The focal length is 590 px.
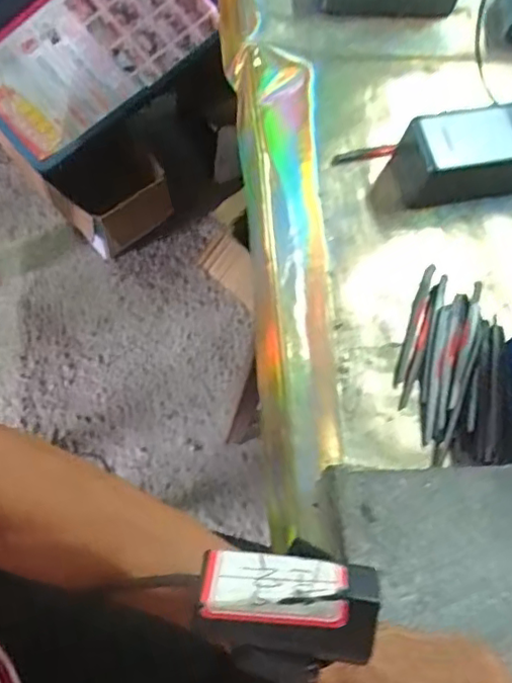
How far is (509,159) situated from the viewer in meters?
0.465

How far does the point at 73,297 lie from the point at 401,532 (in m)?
0.798

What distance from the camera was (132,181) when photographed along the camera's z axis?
3.224ft

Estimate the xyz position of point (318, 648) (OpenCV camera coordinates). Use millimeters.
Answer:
(24, 119, 229)

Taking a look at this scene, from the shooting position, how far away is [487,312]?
1.484 feet

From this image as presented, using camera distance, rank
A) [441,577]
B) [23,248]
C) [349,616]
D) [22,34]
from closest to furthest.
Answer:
[349,616]
[441,577]
[22,34]
[23,248]

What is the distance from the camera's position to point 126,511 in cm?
27.2

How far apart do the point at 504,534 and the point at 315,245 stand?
24.3cm

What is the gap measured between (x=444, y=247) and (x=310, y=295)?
0.369 ft

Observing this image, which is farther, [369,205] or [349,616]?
[369,205]

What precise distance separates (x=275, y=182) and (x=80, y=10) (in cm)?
63.8

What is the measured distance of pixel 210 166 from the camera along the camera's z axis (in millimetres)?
1073

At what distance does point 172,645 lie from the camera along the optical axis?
441mm

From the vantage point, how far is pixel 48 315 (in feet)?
3.263

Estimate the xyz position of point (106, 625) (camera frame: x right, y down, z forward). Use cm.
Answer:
(-11.4, 21.7, 43.7)

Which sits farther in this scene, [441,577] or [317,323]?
[317,323]

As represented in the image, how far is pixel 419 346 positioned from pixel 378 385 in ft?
0.139

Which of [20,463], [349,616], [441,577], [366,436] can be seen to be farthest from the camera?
[366,436]

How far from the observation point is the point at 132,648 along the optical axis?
436mm

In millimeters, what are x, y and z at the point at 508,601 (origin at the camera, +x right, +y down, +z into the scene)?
(138, 144, 338)

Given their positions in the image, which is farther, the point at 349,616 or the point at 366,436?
the point at 366,436

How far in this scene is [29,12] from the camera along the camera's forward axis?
3.035ft

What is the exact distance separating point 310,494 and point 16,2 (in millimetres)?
902
